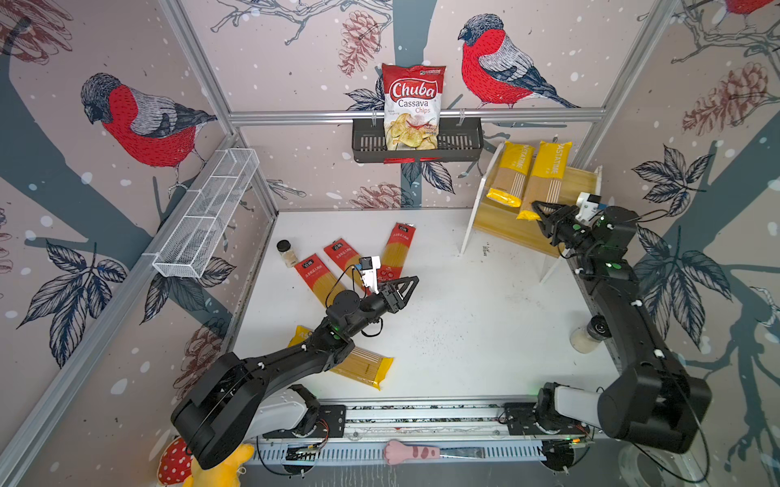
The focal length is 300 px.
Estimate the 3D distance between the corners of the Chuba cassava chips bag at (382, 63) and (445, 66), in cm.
18.3
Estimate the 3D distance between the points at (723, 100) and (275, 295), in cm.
124.6
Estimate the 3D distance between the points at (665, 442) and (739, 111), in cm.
62.7
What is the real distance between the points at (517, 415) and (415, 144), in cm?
78.3
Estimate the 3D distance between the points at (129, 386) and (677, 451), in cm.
96.5
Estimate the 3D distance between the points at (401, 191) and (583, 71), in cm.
71.0
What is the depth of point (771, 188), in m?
0.530
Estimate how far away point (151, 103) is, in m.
0.688
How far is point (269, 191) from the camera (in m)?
1.207
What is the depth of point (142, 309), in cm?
65.6
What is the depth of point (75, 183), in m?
0.535
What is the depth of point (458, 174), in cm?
116.9
